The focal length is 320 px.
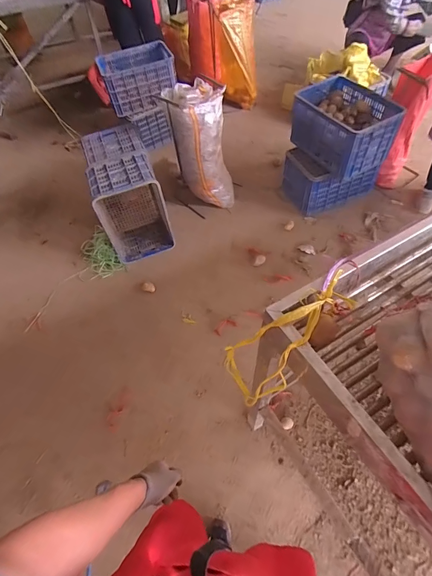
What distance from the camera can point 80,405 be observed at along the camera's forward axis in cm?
149.3

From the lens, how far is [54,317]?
172.3cm

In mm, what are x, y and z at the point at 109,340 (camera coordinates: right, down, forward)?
(-562, 278, 1705)

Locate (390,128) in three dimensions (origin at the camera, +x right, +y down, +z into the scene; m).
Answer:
(0.893, -0.813, 1.647)

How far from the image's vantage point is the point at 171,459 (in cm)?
134.1

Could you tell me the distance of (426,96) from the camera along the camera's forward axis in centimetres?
167.0

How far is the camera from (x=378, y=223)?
1.927 metres

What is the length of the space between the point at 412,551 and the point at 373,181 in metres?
1.804

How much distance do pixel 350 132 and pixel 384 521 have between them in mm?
1690

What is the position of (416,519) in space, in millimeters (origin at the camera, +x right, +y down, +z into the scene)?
(325, 375, 524)

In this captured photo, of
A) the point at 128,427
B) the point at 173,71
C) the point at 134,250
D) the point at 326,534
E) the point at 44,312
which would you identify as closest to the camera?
the point at 326,534

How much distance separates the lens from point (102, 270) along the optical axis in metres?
1.905

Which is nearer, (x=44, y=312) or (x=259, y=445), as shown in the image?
(x=259, y=445)

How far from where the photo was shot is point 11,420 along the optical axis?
4.725 ft

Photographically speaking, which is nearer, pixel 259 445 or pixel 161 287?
pixel 259 445

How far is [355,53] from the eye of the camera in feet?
7.396

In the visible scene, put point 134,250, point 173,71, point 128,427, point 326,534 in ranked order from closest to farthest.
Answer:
point 326,534 < point 128,427 < point 134,250 < point 173,71

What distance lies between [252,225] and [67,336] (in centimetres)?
123.5

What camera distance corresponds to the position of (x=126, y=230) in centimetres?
203.1

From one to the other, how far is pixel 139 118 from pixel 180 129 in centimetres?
88.8

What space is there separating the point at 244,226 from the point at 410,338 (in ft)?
5.108

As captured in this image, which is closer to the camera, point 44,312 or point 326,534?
point 326,534

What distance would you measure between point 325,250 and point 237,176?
3.032 ft
